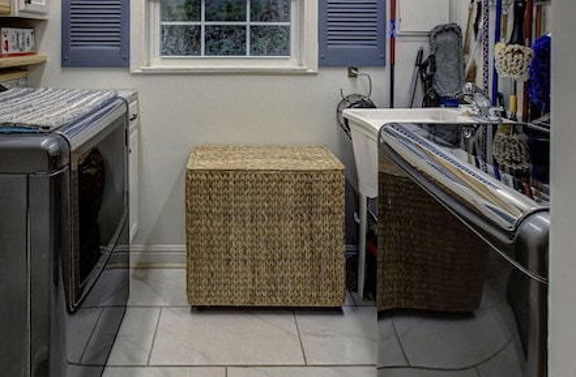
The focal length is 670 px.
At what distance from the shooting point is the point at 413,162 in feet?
5.44

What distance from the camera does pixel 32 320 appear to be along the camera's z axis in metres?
1.64

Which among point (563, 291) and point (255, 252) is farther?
point (255, 252)

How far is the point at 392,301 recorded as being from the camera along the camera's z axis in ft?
6.39

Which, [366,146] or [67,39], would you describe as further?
[67,39]

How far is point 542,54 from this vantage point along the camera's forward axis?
1989mm

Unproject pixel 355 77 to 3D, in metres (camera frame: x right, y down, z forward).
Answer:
(0.37, -0.60, 3.64)

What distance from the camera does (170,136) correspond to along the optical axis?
143 inches

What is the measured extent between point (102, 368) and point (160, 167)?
1463 mm

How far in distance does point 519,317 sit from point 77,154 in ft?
4.21

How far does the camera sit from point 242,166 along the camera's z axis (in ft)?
9.93

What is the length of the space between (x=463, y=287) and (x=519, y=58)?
4.21 feet

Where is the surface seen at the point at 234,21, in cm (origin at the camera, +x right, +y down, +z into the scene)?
(-30, -94, 372)

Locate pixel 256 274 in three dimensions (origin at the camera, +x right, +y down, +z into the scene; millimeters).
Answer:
(-144, 394, 3058)

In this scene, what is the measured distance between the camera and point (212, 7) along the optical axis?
12.1 feet

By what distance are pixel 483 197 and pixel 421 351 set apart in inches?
23.1

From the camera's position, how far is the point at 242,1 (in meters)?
3.69

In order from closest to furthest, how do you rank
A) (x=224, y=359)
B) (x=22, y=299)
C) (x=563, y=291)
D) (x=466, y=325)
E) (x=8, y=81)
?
(x=563, y=291)
(x=466, y=325)
(x=22, y=299)
(x=224, y=359)
(x=8, y=81)

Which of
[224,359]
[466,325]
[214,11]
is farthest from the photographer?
[214,11]

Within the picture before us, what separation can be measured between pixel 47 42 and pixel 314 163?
62.0 inches

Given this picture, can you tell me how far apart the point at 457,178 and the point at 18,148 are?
40.4 inches

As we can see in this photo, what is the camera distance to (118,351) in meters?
2.63

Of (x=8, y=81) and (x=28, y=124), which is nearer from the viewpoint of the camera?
(x=28, y=124)
